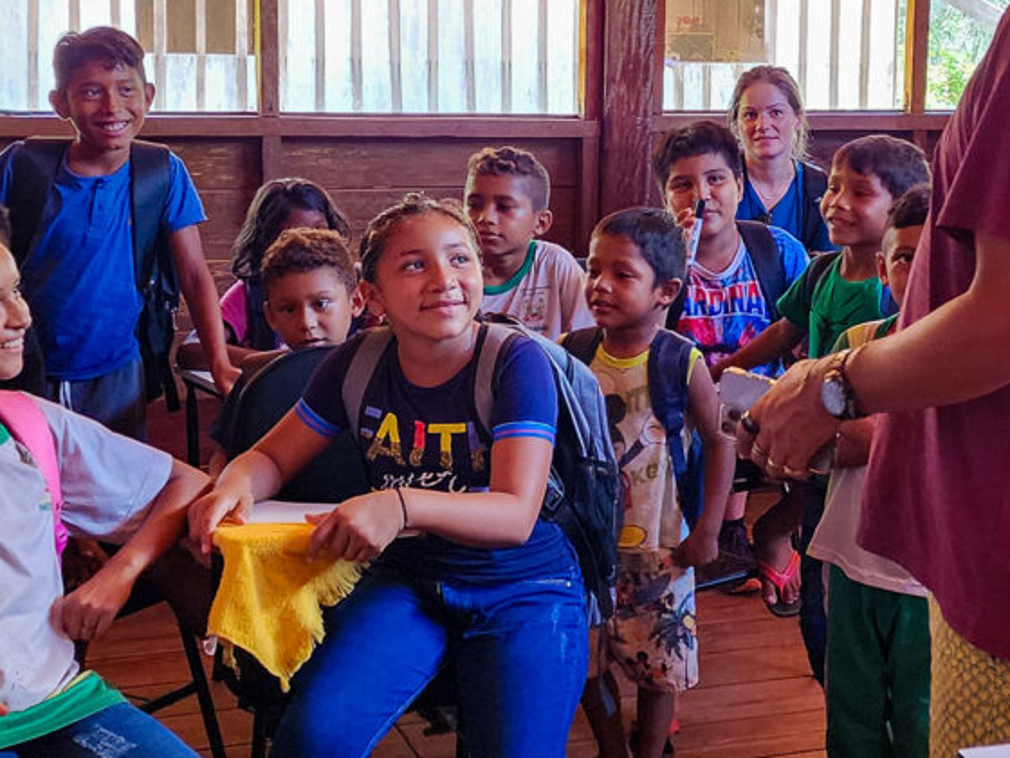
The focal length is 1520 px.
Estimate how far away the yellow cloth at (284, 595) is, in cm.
207.8
